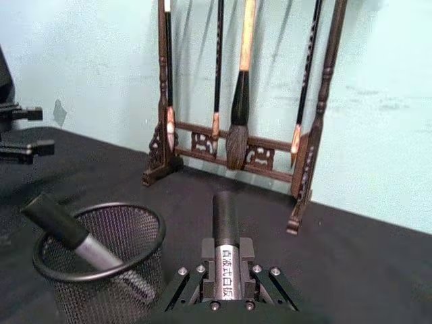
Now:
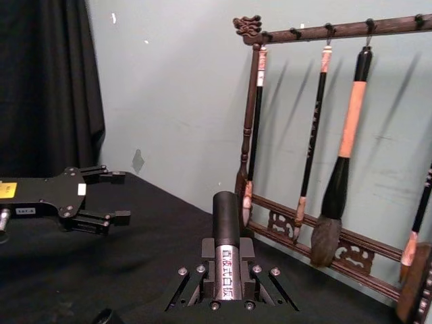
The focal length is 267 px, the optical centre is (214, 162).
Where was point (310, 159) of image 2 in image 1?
[219, 77]
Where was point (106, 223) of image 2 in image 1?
[28, 152]
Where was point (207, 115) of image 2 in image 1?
[125, 53]
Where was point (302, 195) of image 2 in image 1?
[215, 111]
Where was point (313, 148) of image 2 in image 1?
[220, 66]
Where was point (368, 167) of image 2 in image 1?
[268, 83]
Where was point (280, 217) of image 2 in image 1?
[201, 136]
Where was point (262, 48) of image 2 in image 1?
out of view
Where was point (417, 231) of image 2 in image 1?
[300, 123]
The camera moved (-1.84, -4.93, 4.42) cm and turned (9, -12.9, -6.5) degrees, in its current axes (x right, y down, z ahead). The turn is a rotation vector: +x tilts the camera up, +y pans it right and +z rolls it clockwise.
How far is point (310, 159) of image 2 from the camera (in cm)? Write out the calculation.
Same point in image 1: (219, 77)
Lens distortion: small
Without the rotation = (219, 77) rotated by (-9, 12.9, 6.5) degrees = (286, 124)
Disparity in y = 124 − 159 = -35 px
Pixels from centre = 124 − 162 = -38 px
Depth = (focal length × move down − pixels from centre × move ahead) ÷ disparity = (267 × (-4.93) − (-38) × 4.42) ÷ (-35) = (-1316.31 − (-167.96)) ÷ (-35) = -1148.35 ÷ (-35) = 32.8 cm
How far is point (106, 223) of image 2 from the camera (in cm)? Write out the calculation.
Same point in image 1: (28, 152)
Lens distortion: small
Without the rotation = (28, 152) rotated by (-9, 12.9, 6.5) degrees = (106, 177)
Disparity in y = 177 − 223 = -46 px
Pixels from centre = 177 − 162 = 15 px
Depth = (focal length × move down − pixels from centre × move ahead) ÷ disparity = (267 × (-4.93) − 15 × 4.42) ÷ (-46) = (-1316.31 − 66.3) ÷ (-46) = -1382.61 ÷ (-46) = 30.1 cm
